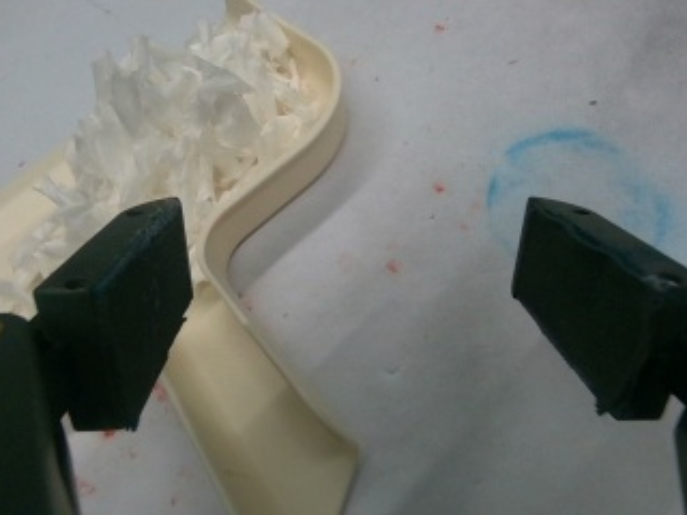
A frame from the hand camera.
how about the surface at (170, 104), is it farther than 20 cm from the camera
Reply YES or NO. NO
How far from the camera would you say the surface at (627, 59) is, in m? 0.150 m
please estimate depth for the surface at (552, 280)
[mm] 92 mm
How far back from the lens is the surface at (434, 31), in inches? 6.9 in
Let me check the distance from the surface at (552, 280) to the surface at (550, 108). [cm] 7.9 cm
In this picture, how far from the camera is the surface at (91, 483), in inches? 4.9 in
